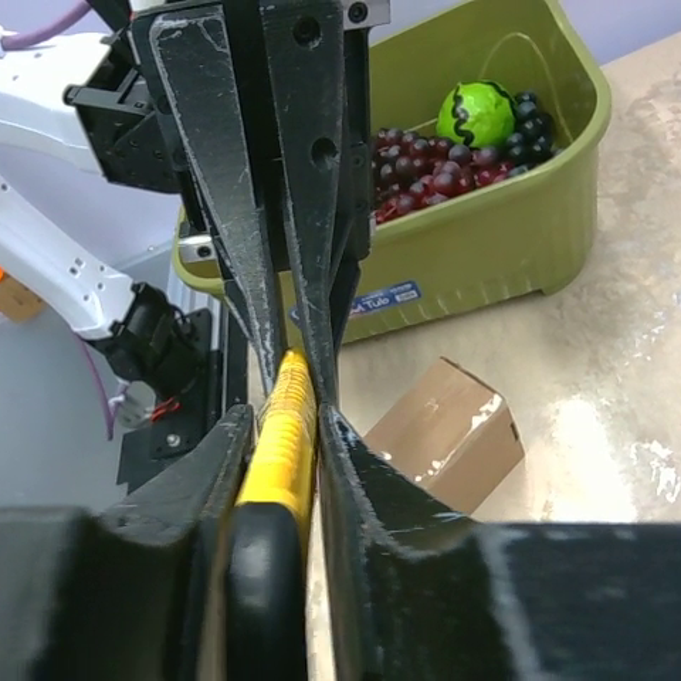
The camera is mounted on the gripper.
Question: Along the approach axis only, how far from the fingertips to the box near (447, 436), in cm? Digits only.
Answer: 11.5

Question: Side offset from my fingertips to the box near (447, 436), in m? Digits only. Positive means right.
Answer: 0.108

